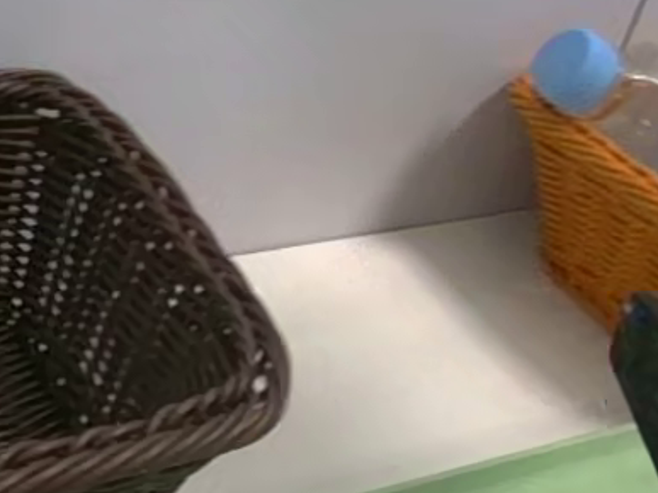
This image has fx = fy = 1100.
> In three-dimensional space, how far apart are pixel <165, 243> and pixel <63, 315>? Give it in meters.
About 0.074 meters, straight-line.
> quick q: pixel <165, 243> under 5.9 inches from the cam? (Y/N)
N
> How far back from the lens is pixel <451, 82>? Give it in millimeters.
I'd say 539 millimeters.
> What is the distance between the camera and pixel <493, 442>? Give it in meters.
Looks like 0.453 meters.
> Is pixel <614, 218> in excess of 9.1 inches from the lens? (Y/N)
Y
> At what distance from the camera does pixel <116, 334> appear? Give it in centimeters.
37.3 centimeters from the camera.
